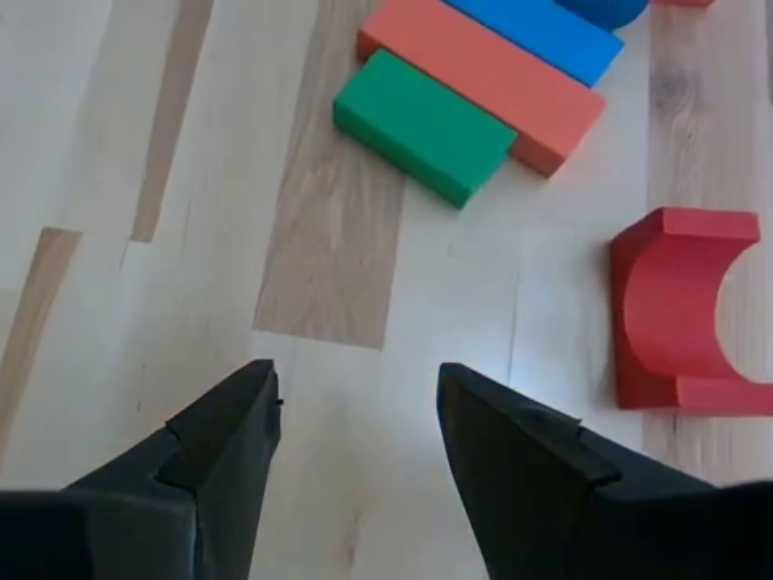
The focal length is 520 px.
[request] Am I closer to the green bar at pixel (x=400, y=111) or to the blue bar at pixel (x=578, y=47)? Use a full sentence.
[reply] Of the green bar at pixel (x=400, y=111) and the blue bar at pixel (x=578, y=47), the one with less distance to the fingertips is the green bar.
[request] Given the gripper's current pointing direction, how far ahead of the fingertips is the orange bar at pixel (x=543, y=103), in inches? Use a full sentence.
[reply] The approach-axis offset between the TCP and the orange bar at pixel (x=543, y=103) is 3.9 inches.
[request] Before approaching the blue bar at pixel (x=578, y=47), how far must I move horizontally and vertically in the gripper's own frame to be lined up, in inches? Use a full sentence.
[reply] Aligning the claw with the blue bar at pixel (x=578, y=47) in gripper coordinates takes 3.4 inches to the right and 2.9 inches up.
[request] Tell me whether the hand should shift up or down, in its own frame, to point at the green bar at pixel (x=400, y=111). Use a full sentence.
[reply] In the end effector's frame, pointing straight at the green bar at pixel (x=400, y=111) requires the gripper to move up.
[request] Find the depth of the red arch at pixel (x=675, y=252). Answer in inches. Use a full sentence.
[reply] By my estimate, the red arch is 6.3 inches from the camera.
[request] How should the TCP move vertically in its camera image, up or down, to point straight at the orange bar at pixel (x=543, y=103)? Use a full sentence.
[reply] For pointing at the orange bar at pixel (x=543, y=103), the required shift in the wrist image is up.
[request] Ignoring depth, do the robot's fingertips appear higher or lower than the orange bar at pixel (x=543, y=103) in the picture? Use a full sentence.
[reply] In the picture, the robot's fingertips appear lower than the orange bar at pixel (x=543, y=103).
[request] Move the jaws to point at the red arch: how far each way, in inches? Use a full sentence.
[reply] Pointing the fingers straight at the red arch calls for a shift of 4.0 inches to the right and 0.4 inches up.
